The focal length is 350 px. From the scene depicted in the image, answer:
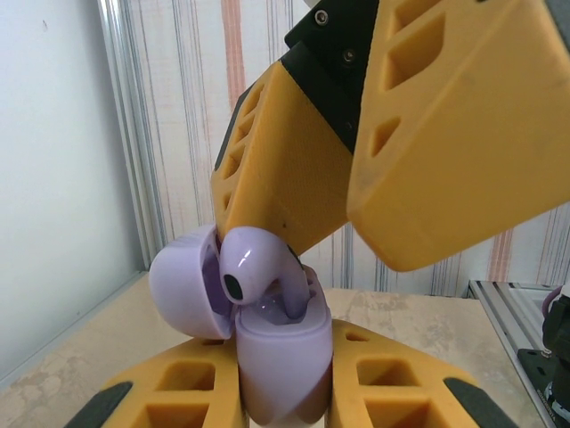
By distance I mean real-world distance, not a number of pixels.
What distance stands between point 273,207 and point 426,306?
2.046 feet

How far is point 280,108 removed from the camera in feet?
0.345

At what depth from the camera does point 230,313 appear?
0.249 feet

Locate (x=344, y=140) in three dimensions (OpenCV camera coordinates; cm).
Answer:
(2.1, -2.4, 11.7)

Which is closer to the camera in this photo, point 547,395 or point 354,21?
point 354,21

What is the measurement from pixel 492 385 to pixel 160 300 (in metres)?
0.536

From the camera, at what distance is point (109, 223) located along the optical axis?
2.685ft

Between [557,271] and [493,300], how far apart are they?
150 millimetres

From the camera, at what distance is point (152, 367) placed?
0.071 metres

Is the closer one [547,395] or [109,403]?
[109,403]

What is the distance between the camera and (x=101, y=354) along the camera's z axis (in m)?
0.550

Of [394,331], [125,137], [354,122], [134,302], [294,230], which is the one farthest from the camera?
[125,137]

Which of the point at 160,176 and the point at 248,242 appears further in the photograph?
the point at 160,176

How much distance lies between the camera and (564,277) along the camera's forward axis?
0.665 m

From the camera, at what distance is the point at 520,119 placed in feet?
0.152

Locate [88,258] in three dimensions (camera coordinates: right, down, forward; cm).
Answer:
(-42.5, 10.2, 76.0)

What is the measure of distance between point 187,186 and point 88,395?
0.454m

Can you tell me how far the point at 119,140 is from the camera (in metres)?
0.833

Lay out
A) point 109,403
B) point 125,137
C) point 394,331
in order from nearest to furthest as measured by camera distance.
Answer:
point 109,403, point 394,331, point 125,137

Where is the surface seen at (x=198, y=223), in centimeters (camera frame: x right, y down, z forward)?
(-19.7, 2.8, 82.3)

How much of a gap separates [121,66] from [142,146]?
0.564 ft

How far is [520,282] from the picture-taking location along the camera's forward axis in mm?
687

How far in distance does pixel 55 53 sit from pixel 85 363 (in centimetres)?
56.3
